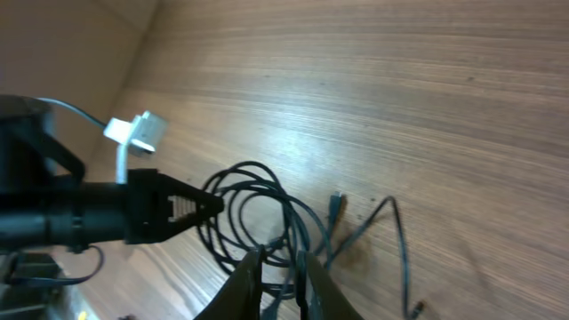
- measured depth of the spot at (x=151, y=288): 56.1 cm
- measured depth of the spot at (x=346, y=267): 38.5 cm
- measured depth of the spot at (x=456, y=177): 34.5 cm
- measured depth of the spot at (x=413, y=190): 36.6 cm
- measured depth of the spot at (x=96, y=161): 79.2 cm
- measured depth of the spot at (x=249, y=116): 54.3 cm
